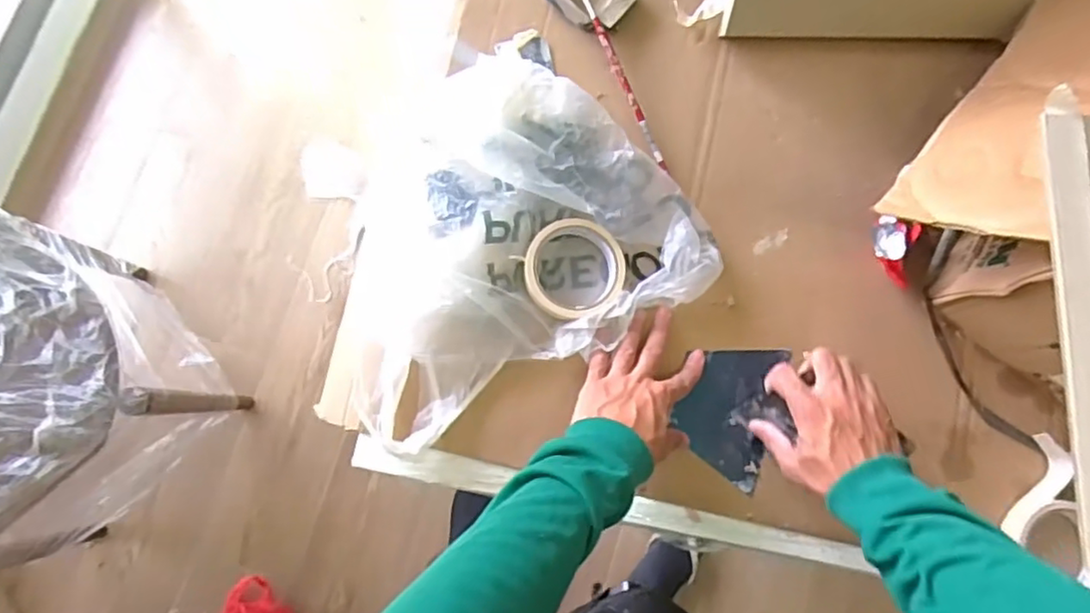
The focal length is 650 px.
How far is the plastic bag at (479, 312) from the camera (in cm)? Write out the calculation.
Edge pixels: (357, 413), (700, 215)
True size ≈ 37.3 cm
Size in pixels = √((700 - 357)² + (413 - 215)²) = 396 px
Depth = focal length × true size / size in pixels = 650 × 37.3 / 396 = 61.2 cm
